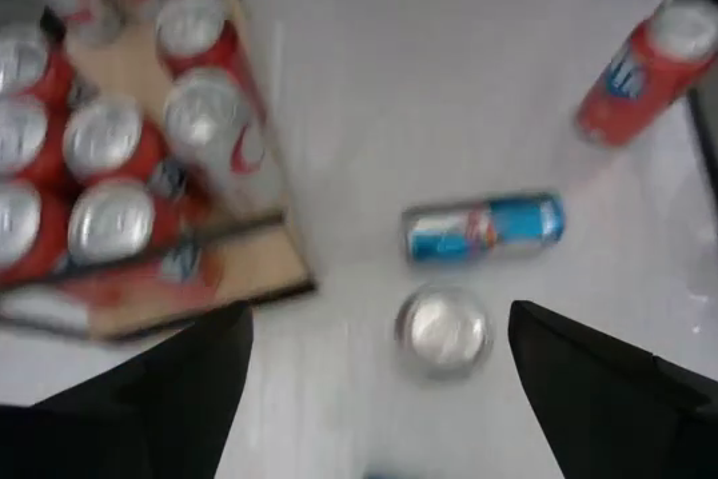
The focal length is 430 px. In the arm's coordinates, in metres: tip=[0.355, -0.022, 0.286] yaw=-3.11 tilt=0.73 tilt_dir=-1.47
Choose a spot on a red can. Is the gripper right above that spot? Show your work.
Red can: at (663, 58)
Spot straight below the gripper: (371, 389)
Gap right in the picture ≈ 0.236 m
Gap up in the picture ≈ 0.237 m
Picture right, in the arm's axes = (cos(yaw), sin(yaw)) = (cos(-3.11), sin(-3.11)) = (-1.000, -0.032)
Picture up, in the arm's axes = (-sin(yaw), cos(yaw)) = (0.032, -1.000)
Move = gap right × picture right + gap up × picture up = 0.236 × (-1.000, -0.032) + 0.237 × (0.032, -1.000) = (-0.228, -0.245) m
Goal = tip + move = (0.355, -0.022) + (-0.228, -0.245) = (0.127, -0.267) m
Distance to move = √((-0.228)² + (-0.245)²) = 0.335 m
Lined up (within 0.02 m)? 0.335 ≥ 0.02, so no
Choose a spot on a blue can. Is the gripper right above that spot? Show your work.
Blue can: at (462, 231)
Spot straight below the gripper: (371, 389)
Gap right in the picture ≈ 0.081 m
Gap up in the picture ≈ 0.124 m
Picture right, in the arm's axes = (cos(yaw), sin(yaw)) = (cos(-3.11), sin(-3.11)) = (-1.000, -0.032)
Picture up, in the arm's axes = (-sin(yaw), cos(yaw)) = (0.032, -1.000)
Move = gap right × picture right + gap up × picture up = 0.081 × (-1.000, -0.032) + 0.124 × (0.032, -1.000) = (-0.077, -0.127) m
Goal = tip + move = (0.355, -0.022) + (-0.077, -0.127) = (0.278, -0.149) m
Distance to move = √((-0.077)² + (-0.127)²) = 0.149 m
Lined up (within 0.02 m)? 0.149 ≥ 0.02, so no
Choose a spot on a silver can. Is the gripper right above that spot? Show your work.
Silver can: at (214, 131)
Spot straight below the gripper: (371, 389)
Gap right in the picture ≈ -0.097 m
Gap up in the picture ≈ 0.148 m
Picture right, in the arm's axes = (cos(yaw), sin(yaw)) = (cos(-3.11), sin(-3.11)) = (-1.000, -0.032)
Picture up, in the arm's axes = (-sin(yaw), cos(yaw)) = (0.032, -1.000)
Move = gap right × picture right + gap up × picture up = -0.097 × (-1.000, -0.032) + 0.148 × (0.032, -1.000) = (0.102, -0.145) m
Goal = tip + move = (0.355, -0.022) + (0.102, -0.145) = (0.457, -0.167) m
Distance to move = √(0.102² + (-0.145)²) = 0.177 m
Lined up (within 0.02 m)? 0.177 ≥ 0.02, so no
